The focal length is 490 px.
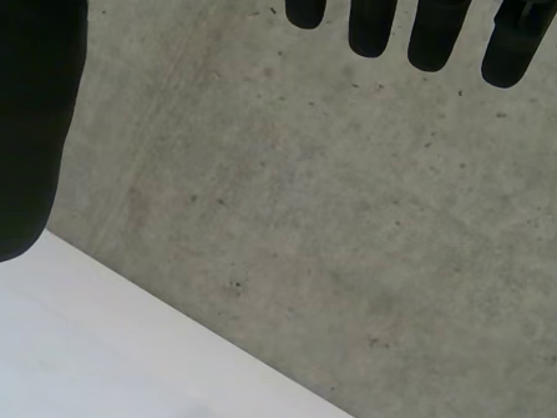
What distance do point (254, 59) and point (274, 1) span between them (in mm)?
78

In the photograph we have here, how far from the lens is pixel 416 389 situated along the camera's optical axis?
25.95 inches

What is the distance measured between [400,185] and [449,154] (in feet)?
0.238

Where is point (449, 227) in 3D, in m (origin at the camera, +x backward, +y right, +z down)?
(-0.635, 0.222, 0.024)

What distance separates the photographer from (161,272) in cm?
70.6

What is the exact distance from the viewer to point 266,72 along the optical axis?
0.658m

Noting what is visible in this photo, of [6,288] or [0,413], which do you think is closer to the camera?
[0,413]

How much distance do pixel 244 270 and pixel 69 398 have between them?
30.5 centimetres

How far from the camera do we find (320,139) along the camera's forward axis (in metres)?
0.653

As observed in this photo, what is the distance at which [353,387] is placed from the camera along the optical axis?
673mm

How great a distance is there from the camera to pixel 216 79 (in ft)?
2.196

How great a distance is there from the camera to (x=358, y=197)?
0.651 meters

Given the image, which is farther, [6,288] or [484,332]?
[484,332]

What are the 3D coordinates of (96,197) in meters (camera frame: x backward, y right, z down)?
(-0.713, -0.263, -0.016)

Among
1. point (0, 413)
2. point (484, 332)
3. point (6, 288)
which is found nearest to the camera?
point (0, 413)

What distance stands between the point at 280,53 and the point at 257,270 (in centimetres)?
29.4

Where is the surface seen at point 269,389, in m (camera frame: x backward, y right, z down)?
(-0.622, -0.011, 0.230)

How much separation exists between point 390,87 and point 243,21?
21.4cm

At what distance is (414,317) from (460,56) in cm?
34.1

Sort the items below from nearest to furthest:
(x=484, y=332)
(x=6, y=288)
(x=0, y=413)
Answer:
(x=0, y=413), (x=6, y=288), (x=484, y=332)

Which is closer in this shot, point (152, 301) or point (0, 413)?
point (0, 413)

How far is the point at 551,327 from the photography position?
623 millimetres

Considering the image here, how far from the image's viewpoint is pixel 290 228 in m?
0.669
